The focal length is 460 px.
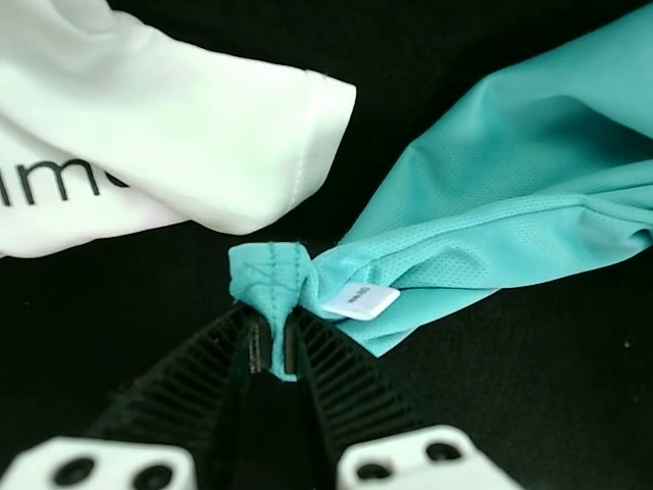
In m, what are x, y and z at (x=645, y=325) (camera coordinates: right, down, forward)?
(0.133, 0.035, 0.187)

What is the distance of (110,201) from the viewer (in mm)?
171

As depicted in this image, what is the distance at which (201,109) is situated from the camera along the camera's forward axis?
6.17 inches

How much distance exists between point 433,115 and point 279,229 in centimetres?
7.5

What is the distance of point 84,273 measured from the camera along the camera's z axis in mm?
197

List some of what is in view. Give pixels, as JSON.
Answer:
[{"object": "teal mesh shirt", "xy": [510, 195]}]

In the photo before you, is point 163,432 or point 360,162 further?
point 360,162

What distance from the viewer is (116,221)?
17.4cm

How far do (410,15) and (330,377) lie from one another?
5.27 inches

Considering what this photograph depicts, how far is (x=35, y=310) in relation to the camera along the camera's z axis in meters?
0.204

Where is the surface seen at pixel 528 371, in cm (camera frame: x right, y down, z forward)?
(9.0, 5.6, 19.7)

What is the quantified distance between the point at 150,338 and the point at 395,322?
112 mm

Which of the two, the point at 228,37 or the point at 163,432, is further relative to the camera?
the point at 228,37

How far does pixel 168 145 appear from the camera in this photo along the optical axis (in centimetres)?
15.6

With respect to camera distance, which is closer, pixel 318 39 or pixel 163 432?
pixel 163 432

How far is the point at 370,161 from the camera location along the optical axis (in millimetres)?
182

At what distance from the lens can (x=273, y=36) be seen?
0.173 meters
